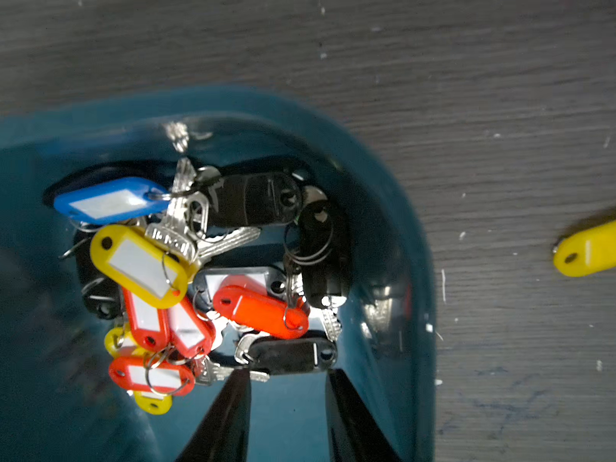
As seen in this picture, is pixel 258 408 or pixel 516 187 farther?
pixel 258 408

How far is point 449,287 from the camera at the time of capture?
12.8 centimetres

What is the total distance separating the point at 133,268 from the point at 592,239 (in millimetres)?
196

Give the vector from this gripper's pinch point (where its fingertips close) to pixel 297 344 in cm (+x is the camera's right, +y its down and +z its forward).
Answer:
(-0.2, 0.0, 2.9)

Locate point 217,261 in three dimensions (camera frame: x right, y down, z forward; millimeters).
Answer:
(-43, 14, 120)

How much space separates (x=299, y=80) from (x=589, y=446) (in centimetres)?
23.9

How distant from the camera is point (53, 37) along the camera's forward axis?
0.347ft

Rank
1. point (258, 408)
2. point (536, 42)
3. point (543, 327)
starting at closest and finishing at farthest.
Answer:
point (536, 42), point (543, 327), point (258, 408)

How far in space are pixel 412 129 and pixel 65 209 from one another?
0.477ft

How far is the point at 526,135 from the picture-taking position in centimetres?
10.8

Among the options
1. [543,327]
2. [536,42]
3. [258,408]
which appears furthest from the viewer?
[258,408]

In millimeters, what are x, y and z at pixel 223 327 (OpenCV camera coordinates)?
(-44, 47, 133)

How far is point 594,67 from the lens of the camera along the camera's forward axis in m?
0.101

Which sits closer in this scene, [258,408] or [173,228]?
[173,228]

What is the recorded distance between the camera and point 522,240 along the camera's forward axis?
121 mm

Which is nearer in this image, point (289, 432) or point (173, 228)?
point (173, 228)

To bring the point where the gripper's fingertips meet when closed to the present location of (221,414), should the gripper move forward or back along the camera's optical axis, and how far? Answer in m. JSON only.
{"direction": "back", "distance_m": 0.023}

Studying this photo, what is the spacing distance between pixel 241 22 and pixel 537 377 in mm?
212

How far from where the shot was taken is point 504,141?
0.109 m

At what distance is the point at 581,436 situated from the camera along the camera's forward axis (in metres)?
0.151

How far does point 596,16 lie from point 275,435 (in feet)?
0.781

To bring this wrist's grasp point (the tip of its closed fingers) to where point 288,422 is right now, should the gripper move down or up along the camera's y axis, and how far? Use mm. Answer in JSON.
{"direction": "down", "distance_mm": 60}

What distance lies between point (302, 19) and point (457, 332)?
15.1 centimetres

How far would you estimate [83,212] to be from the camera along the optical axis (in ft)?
0.334

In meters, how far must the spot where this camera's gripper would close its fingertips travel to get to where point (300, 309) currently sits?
0.029

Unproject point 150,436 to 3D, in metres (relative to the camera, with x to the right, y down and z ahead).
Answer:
(-0.106, 0.129, 0.169)

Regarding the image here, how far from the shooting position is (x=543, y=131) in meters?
0.108
